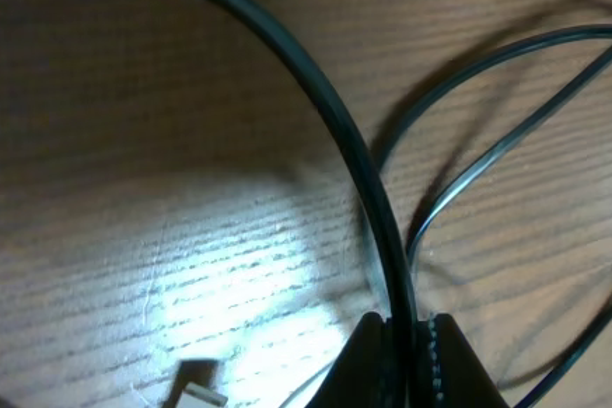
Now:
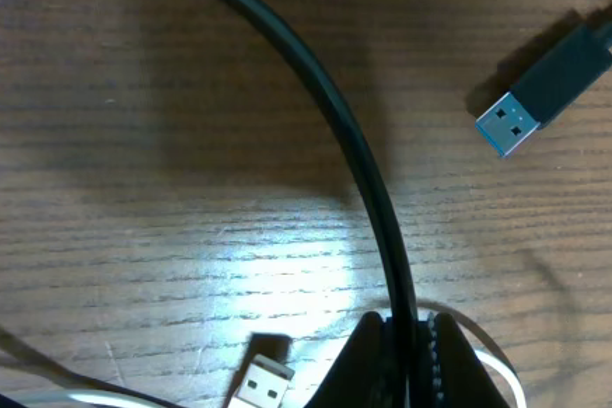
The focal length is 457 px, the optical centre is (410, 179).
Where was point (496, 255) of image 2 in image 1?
[343, 254]
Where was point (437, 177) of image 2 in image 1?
[258, 193]
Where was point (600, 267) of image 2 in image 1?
[451, 241]
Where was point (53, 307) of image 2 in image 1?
out of view
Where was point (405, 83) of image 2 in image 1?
[195, 108]
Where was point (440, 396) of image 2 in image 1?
on the gripper
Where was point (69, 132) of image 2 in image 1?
out of view
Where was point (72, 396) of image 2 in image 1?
out of view
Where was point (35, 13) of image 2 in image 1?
out of view
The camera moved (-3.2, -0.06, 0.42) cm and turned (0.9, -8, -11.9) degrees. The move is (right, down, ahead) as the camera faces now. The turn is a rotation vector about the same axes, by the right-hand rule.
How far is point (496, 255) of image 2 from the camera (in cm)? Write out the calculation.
Match in image 1: (343, 254)
Lens distortion: small
Corrected for the turn = (343, 254) rotated by (-0.9, 8, 11.9) degrees = (392, 252)
Shift in x = 392 - 496 = -104 px
Pixels from centre = 392 - 410 = -18 px
Depth = (focal length * move right - pixels from centre * move ahead) / shift = (457 * (-3.2) - (-18) * 0.42) / (-104) = (-1462.4 - (-7.56)) / (-104) = -1454.84 / (-104) = 14.0 cm
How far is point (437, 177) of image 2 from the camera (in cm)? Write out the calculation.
Match in image 1: (258, 193)
Lens distortion: small
Corrected for the turn = (258, 193) rotated by (-0.9, 8, 11.9) degrees = (325, 175)
Shift in x = 325 - 437 = -112 px
Pixels from centre = 325 - 410 = -85 px
Depth = (focal length * move right - pixels from centre * move ahead) / shift = (457 * (-3.2) - (-85) * 0.42) / (-112) = (-1462.4 - (-35.7)) / (-112) = -1426.7 / (-112) = 12.7 cm
